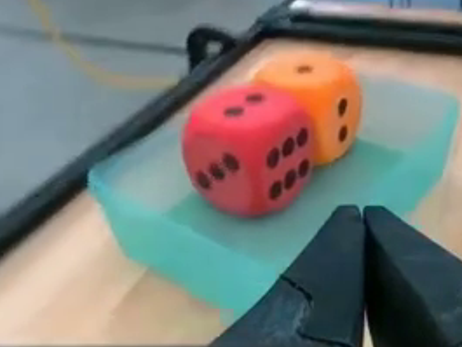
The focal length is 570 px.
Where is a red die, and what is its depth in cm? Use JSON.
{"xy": [246, 129], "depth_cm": 41.4}
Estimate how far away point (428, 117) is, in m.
0.51
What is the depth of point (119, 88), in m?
2.61
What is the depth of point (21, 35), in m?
3.35
